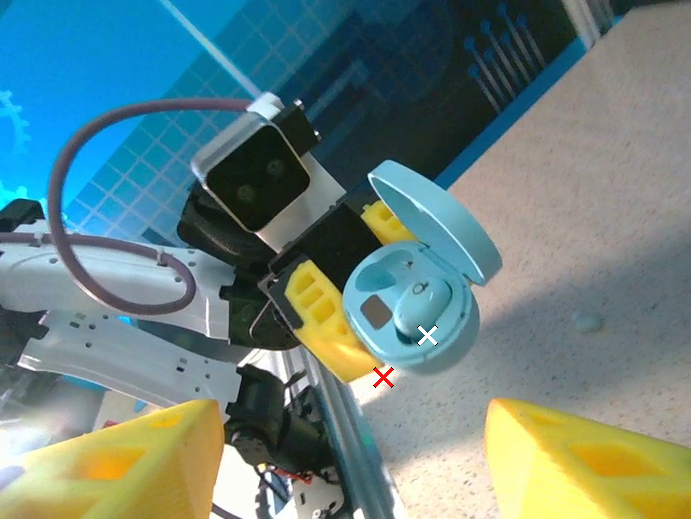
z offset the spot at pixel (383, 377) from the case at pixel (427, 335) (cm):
40.7
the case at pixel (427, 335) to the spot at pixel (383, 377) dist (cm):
42.6
